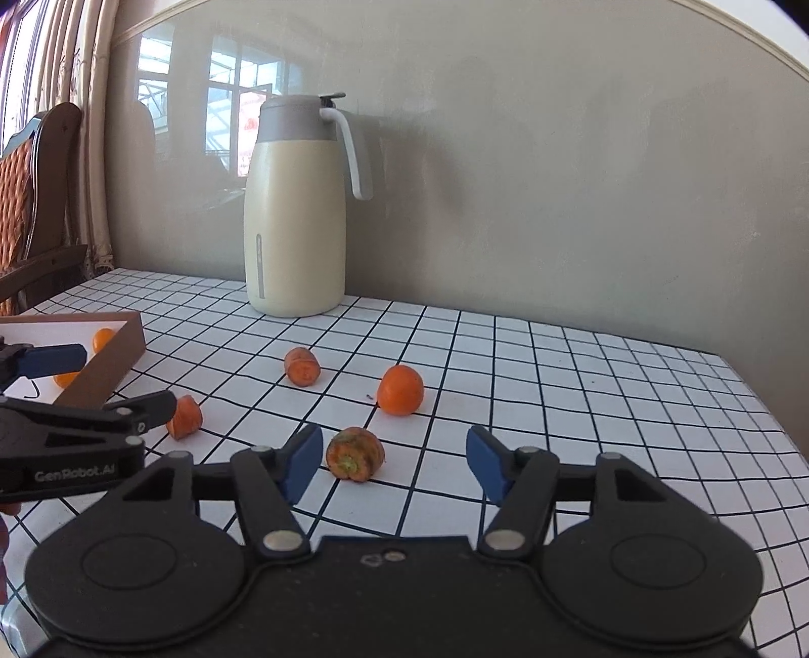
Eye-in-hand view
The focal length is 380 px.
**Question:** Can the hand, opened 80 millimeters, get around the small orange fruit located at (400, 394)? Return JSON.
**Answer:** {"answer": true}

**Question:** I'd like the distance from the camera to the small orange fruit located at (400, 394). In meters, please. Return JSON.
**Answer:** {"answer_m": 0.287}

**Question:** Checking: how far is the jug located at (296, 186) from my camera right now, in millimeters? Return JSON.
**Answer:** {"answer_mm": 395}

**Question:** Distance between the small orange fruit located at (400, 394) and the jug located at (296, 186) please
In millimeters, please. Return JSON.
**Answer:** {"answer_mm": 271}

